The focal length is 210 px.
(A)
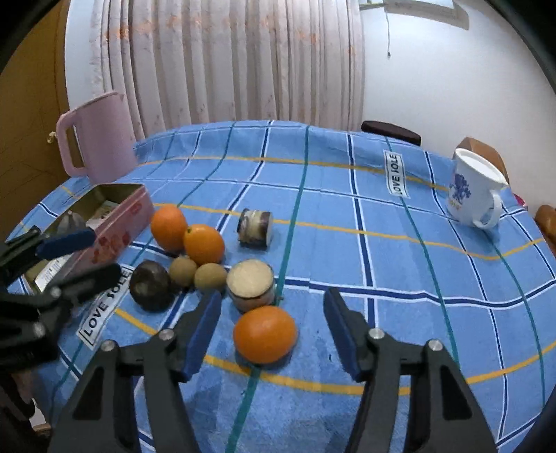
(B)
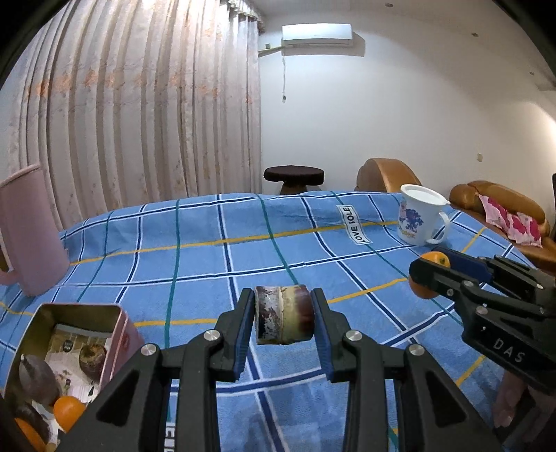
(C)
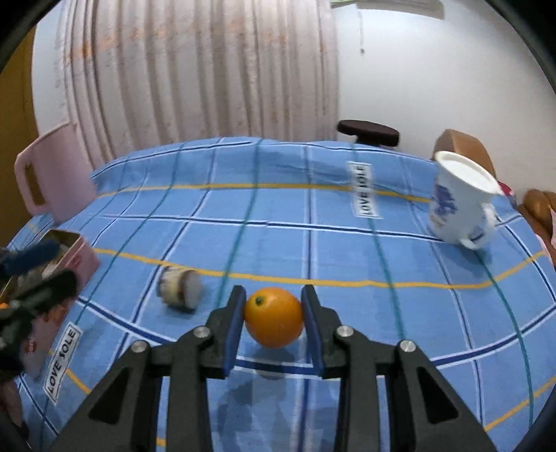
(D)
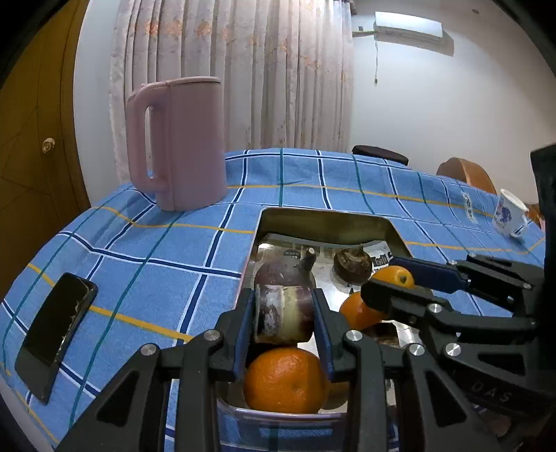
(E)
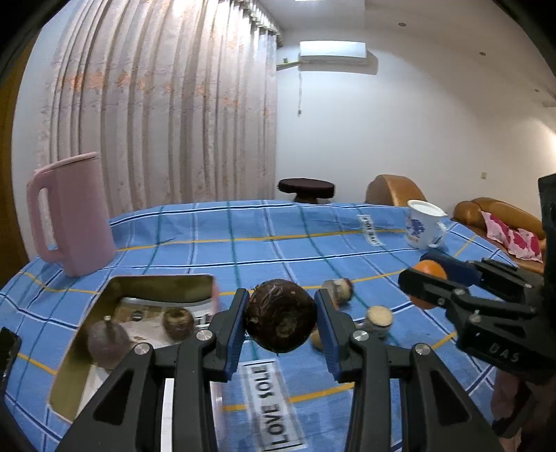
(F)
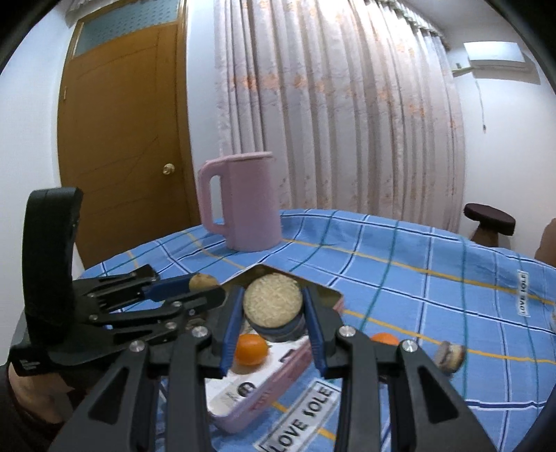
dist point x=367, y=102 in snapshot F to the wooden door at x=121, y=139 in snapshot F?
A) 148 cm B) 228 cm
A)
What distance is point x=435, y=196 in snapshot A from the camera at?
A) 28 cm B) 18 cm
A)
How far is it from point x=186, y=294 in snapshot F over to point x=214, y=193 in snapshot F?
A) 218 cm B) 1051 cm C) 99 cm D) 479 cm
C)
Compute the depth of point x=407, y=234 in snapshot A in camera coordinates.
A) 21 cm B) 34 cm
A)
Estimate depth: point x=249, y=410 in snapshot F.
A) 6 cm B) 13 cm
B)
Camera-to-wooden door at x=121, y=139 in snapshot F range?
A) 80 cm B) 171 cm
A)
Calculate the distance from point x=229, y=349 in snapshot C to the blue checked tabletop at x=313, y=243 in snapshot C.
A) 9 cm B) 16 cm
B)
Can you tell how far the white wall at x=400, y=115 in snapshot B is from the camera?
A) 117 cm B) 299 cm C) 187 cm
C)
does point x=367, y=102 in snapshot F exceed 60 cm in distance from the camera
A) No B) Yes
B)
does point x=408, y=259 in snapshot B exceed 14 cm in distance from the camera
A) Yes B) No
A)
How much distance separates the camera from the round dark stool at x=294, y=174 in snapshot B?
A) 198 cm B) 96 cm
A)
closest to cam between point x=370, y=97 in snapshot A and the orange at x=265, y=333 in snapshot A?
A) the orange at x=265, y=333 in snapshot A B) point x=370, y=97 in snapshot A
A)
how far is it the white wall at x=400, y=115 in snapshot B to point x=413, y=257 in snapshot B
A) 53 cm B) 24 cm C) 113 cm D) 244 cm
D)
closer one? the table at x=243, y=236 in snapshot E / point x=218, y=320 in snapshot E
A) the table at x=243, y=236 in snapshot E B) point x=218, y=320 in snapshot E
B)
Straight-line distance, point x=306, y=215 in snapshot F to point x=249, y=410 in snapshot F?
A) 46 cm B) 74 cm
A)
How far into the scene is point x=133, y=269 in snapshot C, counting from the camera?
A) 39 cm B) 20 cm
B)
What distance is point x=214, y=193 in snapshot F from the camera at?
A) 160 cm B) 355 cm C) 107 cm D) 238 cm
C)
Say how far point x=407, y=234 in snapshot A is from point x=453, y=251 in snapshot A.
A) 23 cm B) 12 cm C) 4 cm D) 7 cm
D)
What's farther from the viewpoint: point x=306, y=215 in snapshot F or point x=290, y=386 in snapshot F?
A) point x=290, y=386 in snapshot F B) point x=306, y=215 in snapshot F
B)
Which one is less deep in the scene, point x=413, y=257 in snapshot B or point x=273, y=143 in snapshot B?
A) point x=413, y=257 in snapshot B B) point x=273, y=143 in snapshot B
A)
